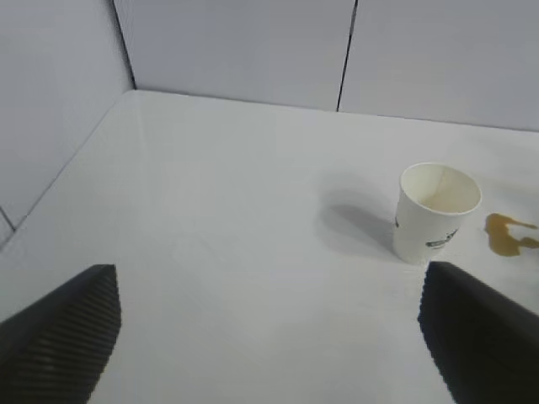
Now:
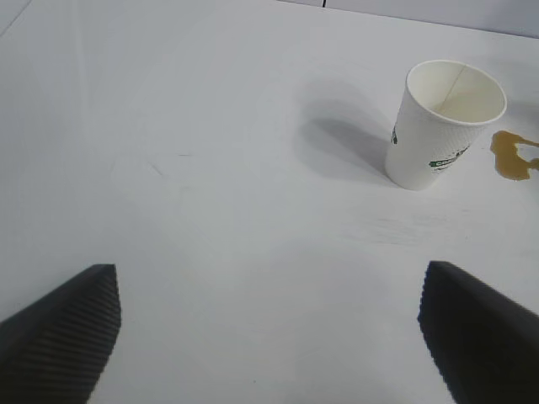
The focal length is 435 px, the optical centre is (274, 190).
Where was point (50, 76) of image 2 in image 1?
[121, 176]
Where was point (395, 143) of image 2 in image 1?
[397, 227]
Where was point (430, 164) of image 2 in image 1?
[427, 244]
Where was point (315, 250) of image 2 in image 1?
[333, 317]
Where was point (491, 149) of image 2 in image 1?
[485, 229]
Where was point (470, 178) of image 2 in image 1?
[466, 255]
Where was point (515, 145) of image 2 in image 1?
[507, 225]
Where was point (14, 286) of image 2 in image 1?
hidden
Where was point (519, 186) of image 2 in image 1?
[510, 262]
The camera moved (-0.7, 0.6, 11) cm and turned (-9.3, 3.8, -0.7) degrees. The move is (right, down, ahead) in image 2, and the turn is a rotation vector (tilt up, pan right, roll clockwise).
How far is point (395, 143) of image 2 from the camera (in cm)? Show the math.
Same point in image 1: (397, 227)
Lens distortion: small
Corrected for the turn = (397, 227) rotated by (9.3, -3.8, 0.7) degrees = (366, 157)
Disparity in x = 366 − 395 = -29 px
Pixels from centre = 366 − 274 = 92 px
Depth = (focal length × move right − pixels from centre × move ahead) / disparity = (435 × (-0.7) − 92 × 11) / (-29) = (-304.5 − 1012) / (-29) = -1316.5 / (-29) = 45.4 cm
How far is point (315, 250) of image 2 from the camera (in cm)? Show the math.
Same point in image 1: (333, 317)
Lens distortion: small
Corrected for the turn = (333, 317) rotated by (9.3, -3.8, 0.7) degrees = (301, 243)
Disparity in x = 301 − 315 = -14 px
Pixels from centre = 301 − 274 = 27 px
Depth = (focal length × move right − pixels from centre × move ahead) / disparity = (435 × (-0.7) − 27 × 11) / (-14) = (-304.5 − 297) / (-14) = -601.5 / (-14) = 43.0 cm
